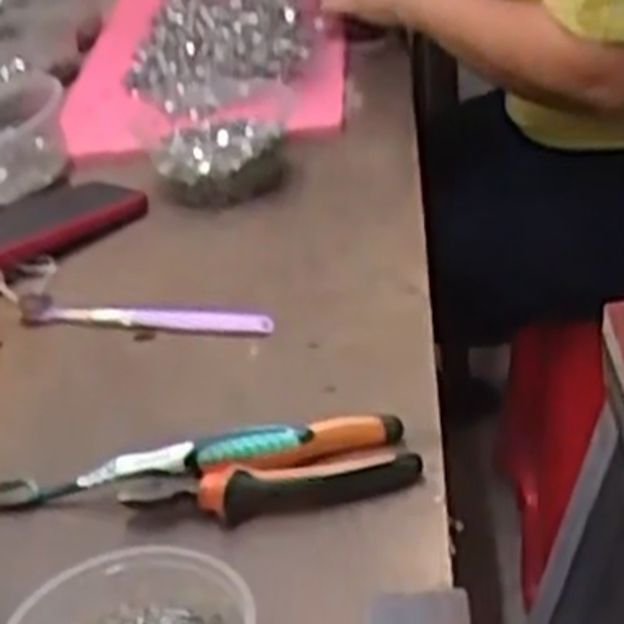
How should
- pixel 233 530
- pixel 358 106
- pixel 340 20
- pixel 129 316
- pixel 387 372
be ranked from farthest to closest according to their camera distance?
pixel 340 20
pixel 358 106
pixel 129 316
pixel 387 372
pixel 233 530

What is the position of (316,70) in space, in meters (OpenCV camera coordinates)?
(0.004, -0.242, 1.253)

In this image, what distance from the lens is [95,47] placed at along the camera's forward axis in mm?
1367

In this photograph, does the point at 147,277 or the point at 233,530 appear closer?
the point at 233,530

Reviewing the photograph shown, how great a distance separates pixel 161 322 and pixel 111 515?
7.78 inches

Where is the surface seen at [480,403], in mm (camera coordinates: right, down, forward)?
(252, 138, 1831)

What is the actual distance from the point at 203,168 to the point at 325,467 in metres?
0.405

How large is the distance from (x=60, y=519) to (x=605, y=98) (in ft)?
2.243

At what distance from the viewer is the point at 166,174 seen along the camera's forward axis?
99.0 centimetres

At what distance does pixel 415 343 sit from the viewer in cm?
77.5

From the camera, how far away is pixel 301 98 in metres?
1.148

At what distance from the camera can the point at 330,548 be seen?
2.034 feet

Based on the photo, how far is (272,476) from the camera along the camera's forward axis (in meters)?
0.631

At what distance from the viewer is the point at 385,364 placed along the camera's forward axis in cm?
75.1

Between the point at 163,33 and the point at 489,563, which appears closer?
the point at 163,33

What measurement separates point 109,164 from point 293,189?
0.159 meters

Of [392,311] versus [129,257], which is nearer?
[392,311]

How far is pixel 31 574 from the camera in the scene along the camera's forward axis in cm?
64.7

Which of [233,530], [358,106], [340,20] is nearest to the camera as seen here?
[233,530]

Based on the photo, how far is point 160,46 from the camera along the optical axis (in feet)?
4.128

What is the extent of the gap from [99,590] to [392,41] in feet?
2.891

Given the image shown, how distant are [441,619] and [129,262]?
1.415 ft

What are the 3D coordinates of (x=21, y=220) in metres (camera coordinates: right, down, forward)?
(-0.242, -0.076, 1.037)
